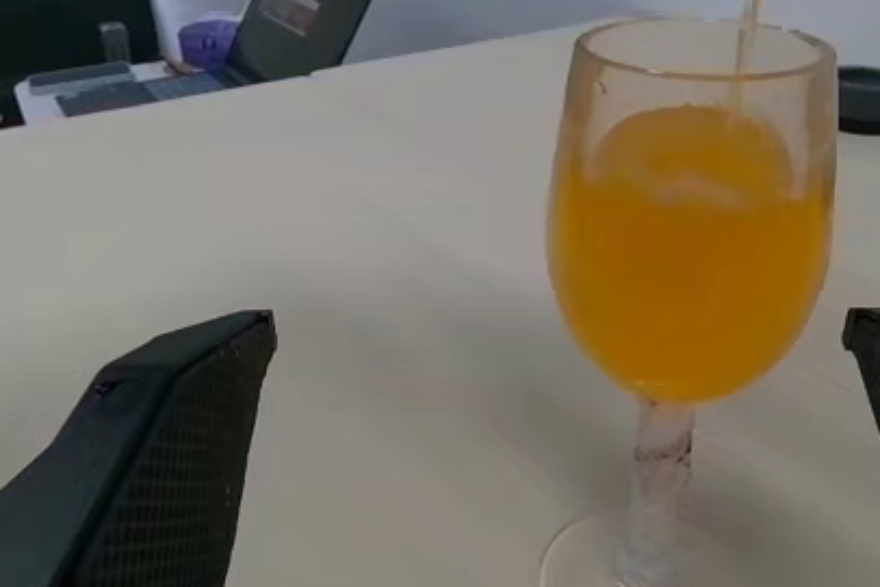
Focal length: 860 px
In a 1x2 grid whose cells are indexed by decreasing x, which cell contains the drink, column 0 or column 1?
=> Column 0.
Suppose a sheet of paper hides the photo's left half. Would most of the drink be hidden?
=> No.
